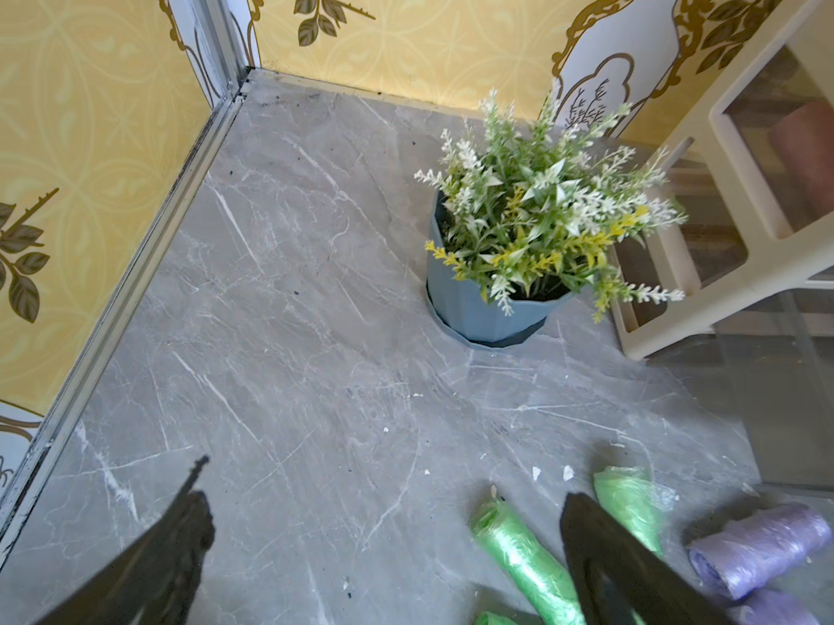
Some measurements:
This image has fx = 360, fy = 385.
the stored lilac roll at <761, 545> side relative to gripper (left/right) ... right
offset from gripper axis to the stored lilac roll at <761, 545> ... 0.29 metres right / 0.19 metres down
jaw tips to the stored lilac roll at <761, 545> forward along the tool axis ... 0.11 metres
